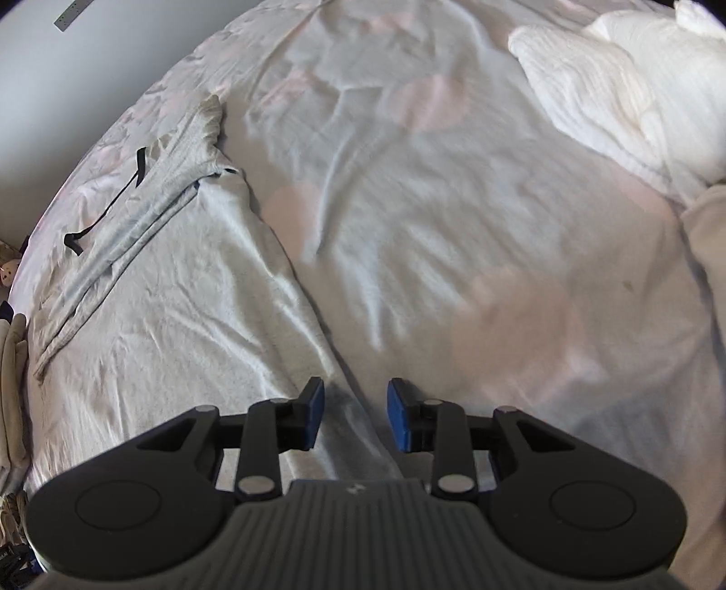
Operator: What distance separates the point at (115, 107) from the camera (centimetres)? Reply in plain English.
Robot: In camera coordinates, the point at (115, 107) has a depth of 110.7 cm.
Operator: I'd like the distance from the camera to the point at (162, 118). I need it in centimetres. Reply in plain English.
Robot: The point at (162, 118) lies at roughly 46.9 cm from the camera.
Operator: How far does the camera sit from the point at (239, 26) (centimetres)? Reply in plain English.
Robot: The point at (239, 26) lies at roughly 58.2 cm from the camera.
Operator: i need the depth for the point at (309, 232)
I need it in centimetres. Reply in plain English.
Robot: Looking through the camera, the point at (309, 232) is about 22.0 cm away.
Operator: Roughly how far is the point at (599, 145) from the point at (115, 107) in the actual scene (centimetres)? Reply in plain English.
Robot: Measured in 3D, the distance from the point at (599, 145) to the point at (115, 107) is 182.7 cm.
Operator: Please tell me the depth of the point at (396, 450) as seen from the camera. I need it in centimetres. Reply in plain English.
Robot: Measured from the camera, the point at (396, 450) is 15.2 cm away.
